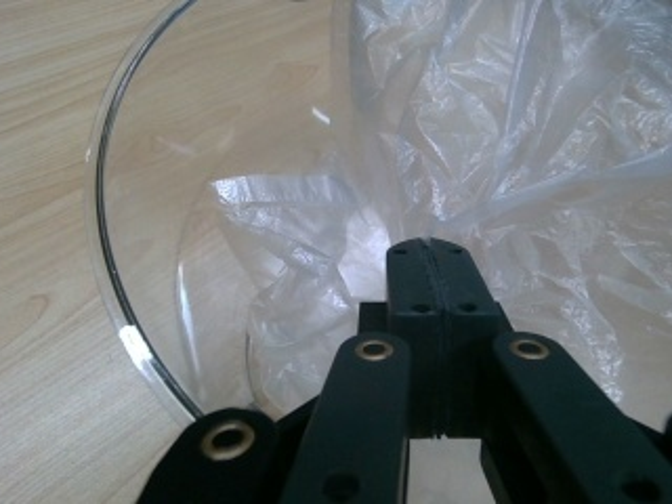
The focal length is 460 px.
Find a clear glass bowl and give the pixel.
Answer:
(108, 211)

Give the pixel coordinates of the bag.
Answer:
(586, 158)

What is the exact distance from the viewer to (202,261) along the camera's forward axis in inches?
10.03

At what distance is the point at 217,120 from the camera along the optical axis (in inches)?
11.82

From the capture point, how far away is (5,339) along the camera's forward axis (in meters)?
0.23

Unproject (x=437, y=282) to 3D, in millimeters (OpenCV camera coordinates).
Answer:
(22, 6, 94)

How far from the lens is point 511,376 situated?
0.07 metres

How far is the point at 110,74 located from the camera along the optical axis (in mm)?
311

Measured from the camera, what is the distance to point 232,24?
34.4 centimetres

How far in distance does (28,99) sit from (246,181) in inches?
5.71

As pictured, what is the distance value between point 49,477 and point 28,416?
0.095ft

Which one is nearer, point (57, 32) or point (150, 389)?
point (150, 389)

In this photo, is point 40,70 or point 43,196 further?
point 40,70

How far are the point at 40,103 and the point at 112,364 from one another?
0.576ft

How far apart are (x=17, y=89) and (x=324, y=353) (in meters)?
0.25

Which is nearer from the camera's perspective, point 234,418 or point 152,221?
point 234,418

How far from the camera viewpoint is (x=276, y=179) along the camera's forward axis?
0.27 metres

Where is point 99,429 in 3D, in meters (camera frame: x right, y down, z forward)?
(-0.105, 0.079, 0.213)

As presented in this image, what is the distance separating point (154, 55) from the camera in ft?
1.06
